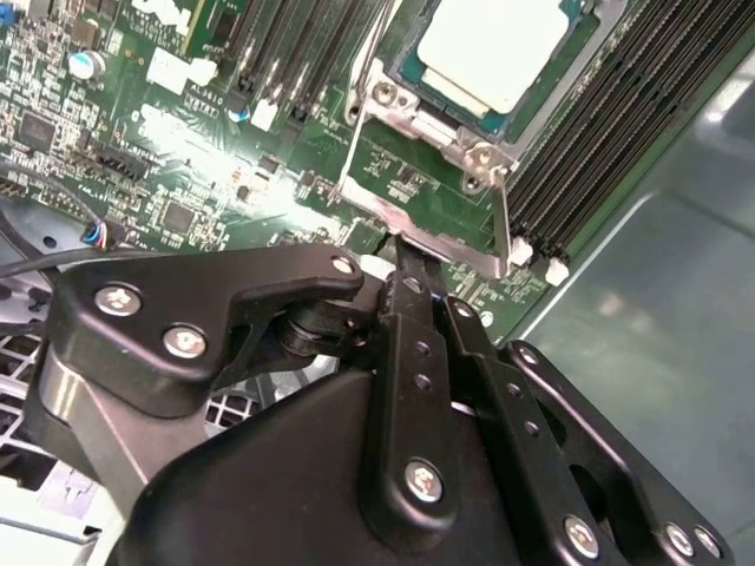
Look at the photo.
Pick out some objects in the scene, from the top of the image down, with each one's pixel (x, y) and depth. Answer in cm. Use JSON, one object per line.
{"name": "black memory slot", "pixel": [237, 41], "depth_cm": 16.1}
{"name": "black memory slot", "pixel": [716, 47], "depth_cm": 17.4}
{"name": "black memory slot", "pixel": [262, 57], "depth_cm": 16.5}
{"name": "silver cylindrical capacitor", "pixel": [84, 65], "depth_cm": 15.9}
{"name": "black memory slot", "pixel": [284, 80], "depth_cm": 16.8}
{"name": "black memory slot", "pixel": [306, 99], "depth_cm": 17.4}
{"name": "black memory slot", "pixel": [638, 114], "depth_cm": 18.4}
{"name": "green motherboard", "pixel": [186, 125], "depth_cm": 17.8}
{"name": "black memory slot", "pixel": [584, 155], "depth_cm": 19.0}
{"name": "black memory slot", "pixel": [531, 184], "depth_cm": 19.3}

